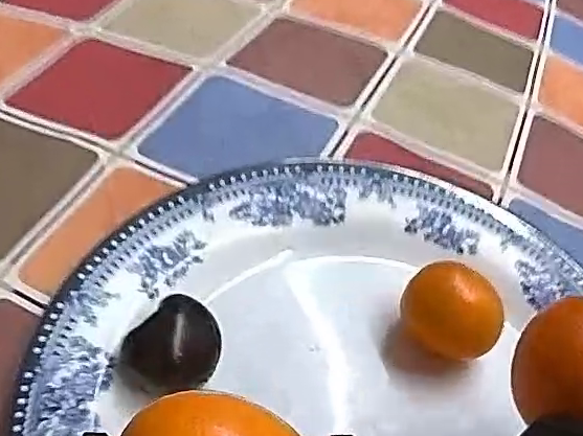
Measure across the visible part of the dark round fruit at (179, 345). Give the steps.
Physical size ≈ 2.9 cm
Edges: (140, 383), (212, 316)
Size in the image = √((212 − 140)² + (383 − 316)²) = 98 px
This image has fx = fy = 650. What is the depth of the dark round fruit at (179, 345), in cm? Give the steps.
Depth = focal length × physical size / size in the image = 650 × 2.9 / 98 = 19.2 cm
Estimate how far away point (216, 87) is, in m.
0.290
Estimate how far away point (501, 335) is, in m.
0.196
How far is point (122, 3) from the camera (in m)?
0.334
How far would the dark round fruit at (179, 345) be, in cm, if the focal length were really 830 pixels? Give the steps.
Depth = focal length × physical size / size in the image = 830 × 2.9 / 98 = 24.6 cm
